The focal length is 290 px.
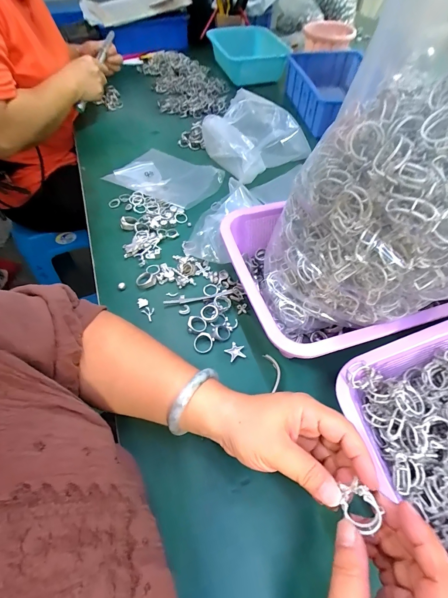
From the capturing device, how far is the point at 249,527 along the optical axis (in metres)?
0.267

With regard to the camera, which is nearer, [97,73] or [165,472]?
[165,472]

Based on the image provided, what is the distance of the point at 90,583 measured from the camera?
164 millimetres

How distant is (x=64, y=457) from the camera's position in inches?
7.41

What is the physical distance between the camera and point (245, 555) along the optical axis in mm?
257

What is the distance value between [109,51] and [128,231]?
0.543 m

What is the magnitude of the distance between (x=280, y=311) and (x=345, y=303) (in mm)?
69

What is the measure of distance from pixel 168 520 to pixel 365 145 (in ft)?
1.143

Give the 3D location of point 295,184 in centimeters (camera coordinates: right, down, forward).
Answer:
(7.3, -11.7, 30.0)

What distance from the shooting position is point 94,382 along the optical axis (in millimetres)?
277

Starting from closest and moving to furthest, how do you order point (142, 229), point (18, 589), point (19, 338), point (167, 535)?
point (18, 589), point (19, 338), point (167, 535), point (142, 229)

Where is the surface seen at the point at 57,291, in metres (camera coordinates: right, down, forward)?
(-0.159, -0.007, 0.281)

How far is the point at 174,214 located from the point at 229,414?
36.9 centimetres

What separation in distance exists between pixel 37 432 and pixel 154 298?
0.238 m

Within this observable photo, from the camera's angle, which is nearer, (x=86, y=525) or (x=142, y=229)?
(x=86, y=525)

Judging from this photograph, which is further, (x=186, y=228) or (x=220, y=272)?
(x=186, y=228)

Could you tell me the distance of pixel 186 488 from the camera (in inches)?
10.94

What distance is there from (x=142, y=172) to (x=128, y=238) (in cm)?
17.6

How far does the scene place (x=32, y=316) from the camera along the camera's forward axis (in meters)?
0.240

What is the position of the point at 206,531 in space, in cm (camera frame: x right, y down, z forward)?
(-1.6, 20.9, 26.4)

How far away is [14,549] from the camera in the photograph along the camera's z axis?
5.69 inches

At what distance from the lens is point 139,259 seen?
0.447 m

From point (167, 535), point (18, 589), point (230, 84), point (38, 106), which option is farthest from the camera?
point (230, 84)
